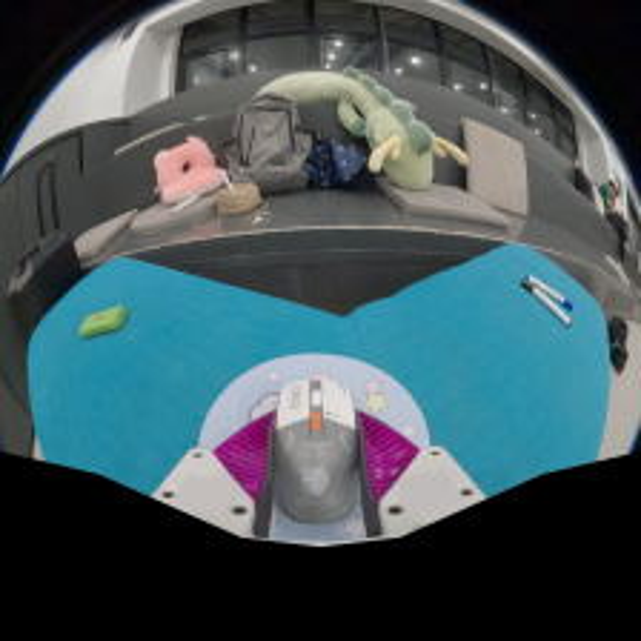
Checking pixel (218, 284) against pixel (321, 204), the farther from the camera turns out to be pixel (321, 204).
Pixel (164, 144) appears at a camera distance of 769 millimeters.
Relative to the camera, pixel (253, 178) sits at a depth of 775 millimeters.
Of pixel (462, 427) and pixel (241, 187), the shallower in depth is pixel (462, 427).
